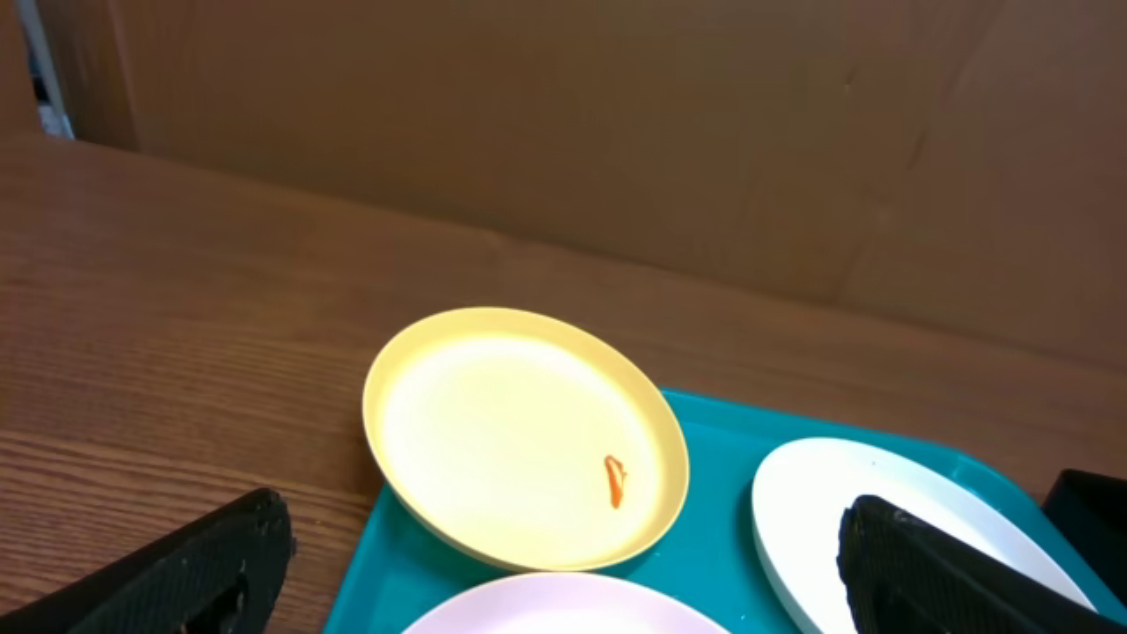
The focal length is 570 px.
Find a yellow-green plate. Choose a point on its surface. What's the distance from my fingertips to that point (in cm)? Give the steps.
Where the fingertips would meet: pixel (560, 521), depth ≈ 9.5 cm
Yellow-green plate: pixel (525, 432), depth ≈ 33.8 cm
Forward = object depth - fingertip depth = 33.8 - 9.5 = 24.3 cm
Right of the fingertips ≈ -2.3 cm
Down from the fingertips ≈ 3.3 cm
Distance = √(forward² + right² + down²) = √(24.3² + (-2.3)² + 3.3²) = 24.6 cm
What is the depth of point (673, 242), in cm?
61.4
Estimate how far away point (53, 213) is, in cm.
44.6
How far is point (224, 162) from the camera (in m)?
0.594
